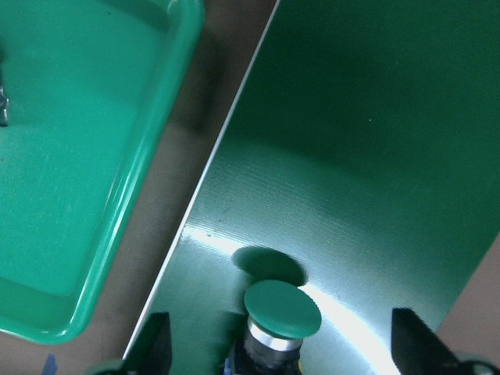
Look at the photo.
The green button at <278, 306> measures 3.6 centimetres across.
The 3D distance between the green button at <278, 306> and the green tray at <94, 68> comes to 17.6 centimetres.
Seen from the camera, the green tray at <94, 68> lies at a depth of 22.2 centimetres.
